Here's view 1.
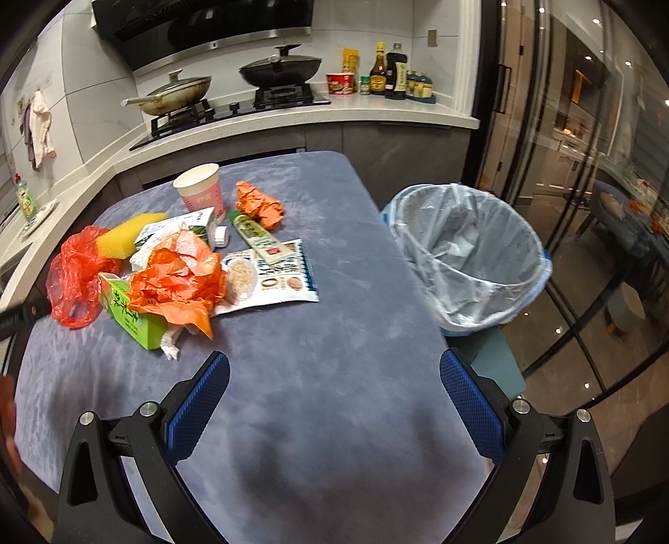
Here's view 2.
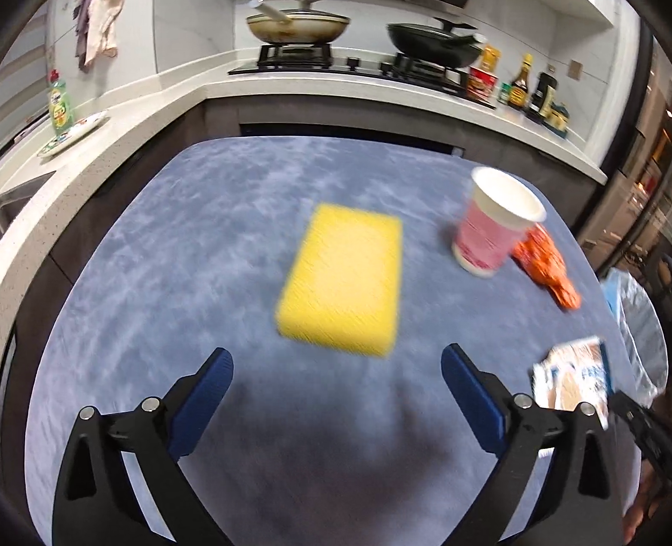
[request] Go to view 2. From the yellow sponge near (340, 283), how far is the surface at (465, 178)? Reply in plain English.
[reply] A string stretched from the yellow sponge near (340, 283) to the surface at (465, 178) would measure 297 millimetres.
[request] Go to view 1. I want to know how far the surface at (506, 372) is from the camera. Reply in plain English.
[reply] Along the camera's viewing axis, the surface at (506, 372) is 454 millimetres out.
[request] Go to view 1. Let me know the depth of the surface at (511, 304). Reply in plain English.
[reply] The depth of the surface at (511, 304) is 279 millimetres.
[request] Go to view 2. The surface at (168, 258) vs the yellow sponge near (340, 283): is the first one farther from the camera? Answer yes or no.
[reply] Yes.
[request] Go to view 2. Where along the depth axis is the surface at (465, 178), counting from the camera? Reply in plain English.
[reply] The distance between the lens and the surface at (465, 178) is 348 millimetres.
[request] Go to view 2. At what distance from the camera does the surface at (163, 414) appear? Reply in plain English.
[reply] Relative to the camera, the surface at (163, 414) sits at a depth of 62 millimetres.
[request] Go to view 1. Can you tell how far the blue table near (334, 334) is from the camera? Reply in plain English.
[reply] The distance between the lens and the blue table near (334, 334) is 232 millimetres.
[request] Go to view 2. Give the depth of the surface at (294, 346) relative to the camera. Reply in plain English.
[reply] The camera sees the surface at (294, 346) at a depth of 177 millimetres.
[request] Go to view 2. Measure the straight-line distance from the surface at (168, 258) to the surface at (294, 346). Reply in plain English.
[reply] The distance separating the surface at (168, 258) and the surface at (294, 346) is roughly 155 millimetres.
